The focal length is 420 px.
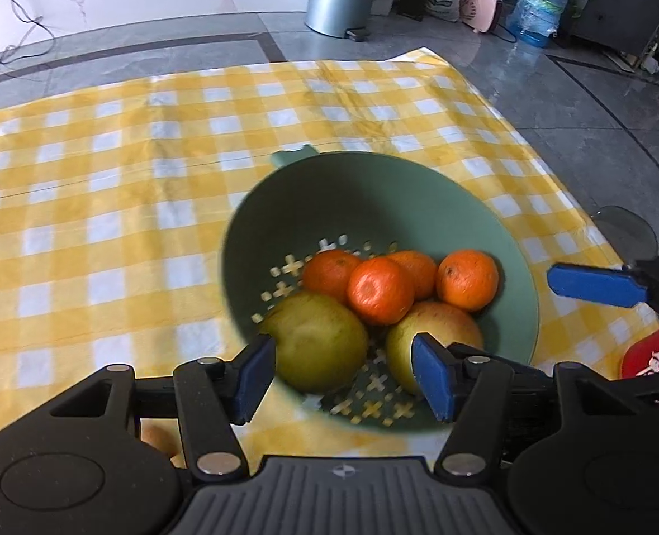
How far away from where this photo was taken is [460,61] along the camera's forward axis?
5.138 ft

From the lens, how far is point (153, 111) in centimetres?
39.6

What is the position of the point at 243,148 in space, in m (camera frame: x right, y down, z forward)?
(-0.085, -0.116, 0.392)

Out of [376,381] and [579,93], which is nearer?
[376,381]

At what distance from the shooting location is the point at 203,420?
76mm

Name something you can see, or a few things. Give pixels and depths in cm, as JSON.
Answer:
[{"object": "greenish pear", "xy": [316, 343], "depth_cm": 22.9}]

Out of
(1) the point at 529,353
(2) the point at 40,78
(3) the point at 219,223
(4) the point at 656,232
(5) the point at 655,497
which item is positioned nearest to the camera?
(5) the point at 655,497

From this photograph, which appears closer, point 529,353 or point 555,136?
point 529,353

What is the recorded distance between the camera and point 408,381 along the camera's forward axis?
0.258 m

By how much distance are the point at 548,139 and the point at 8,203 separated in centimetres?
157.2

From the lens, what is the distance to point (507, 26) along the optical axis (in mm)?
2021

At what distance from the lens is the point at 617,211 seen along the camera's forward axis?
661 mm

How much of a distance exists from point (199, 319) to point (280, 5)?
163.6 centimetres

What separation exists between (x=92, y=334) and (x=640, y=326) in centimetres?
51.5

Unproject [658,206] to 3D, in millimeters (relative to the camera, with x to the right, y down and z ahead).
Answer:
(1352, -229, 1310)

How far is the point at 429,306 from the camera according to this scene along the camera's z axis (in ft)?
0.878

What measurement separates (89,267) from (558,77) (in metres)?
2.247

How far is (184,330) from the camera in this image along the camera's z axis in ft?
0.914
